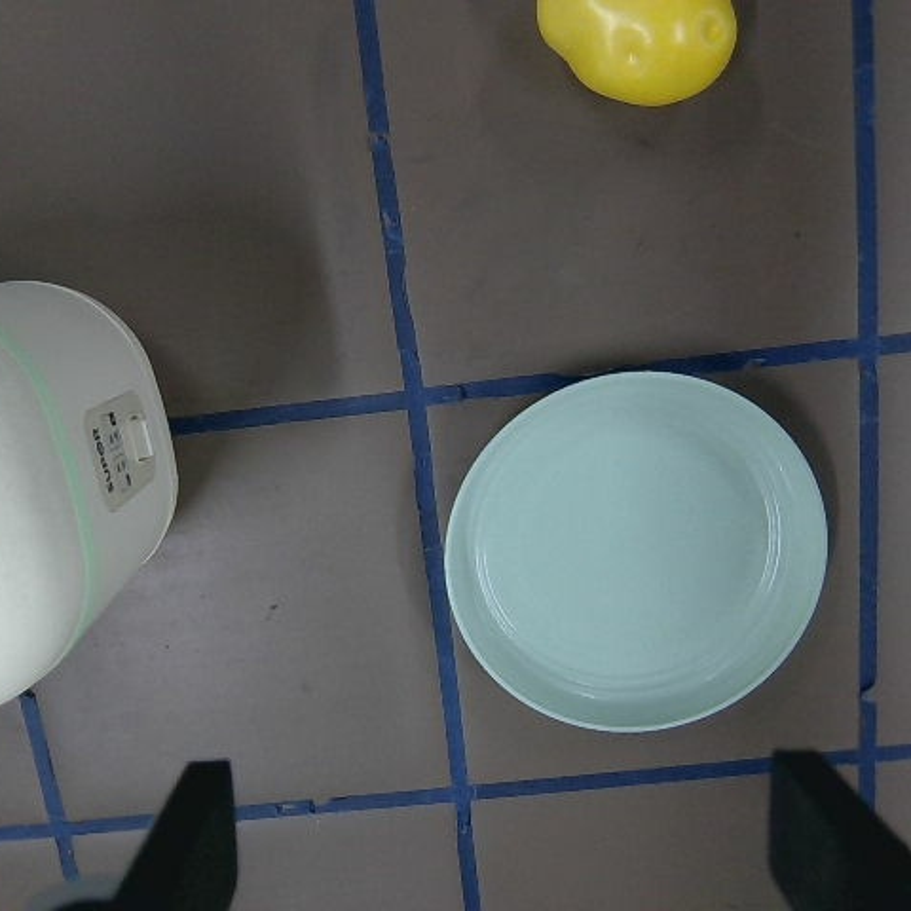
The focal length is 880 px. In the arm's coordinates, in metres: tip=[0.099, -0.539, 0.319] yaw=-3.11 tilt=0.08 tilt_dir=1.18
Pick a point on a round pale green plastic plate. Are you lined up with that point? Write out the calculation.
Round pale green plastic plate: at (636, 555)
Going straight down, the gripper lands at: (475, 469)
Gap right in the picture: about 0.087 m
Gap up in the picture: about -0.053 m
Picture right, in the arm's axes = (cos(yaw), sin(yaw)) = (cos(-3.11), sin(-3.11)) = (-1.000, -0.032)
Picture up, in the arm's axes = (-sin(yaw), cos(yaw)) = (0.032, -1.000)
Move = gap right * picture right + gap up * picture up = 0.087 * (-1.000, -0.032) + (-0.053) * (0.032, -1.000) = (-0.089, 0.050) m
Target = tip + move = (0.099, -0.539) + (-0.089, 0.050) = (0.010, -0.489) m
Distance to move = sqrt((-0.089)^2 + 0.050^2) = 0.102 m
Lined up (within 0.02 m)? 0.102 >= 0.02, so no
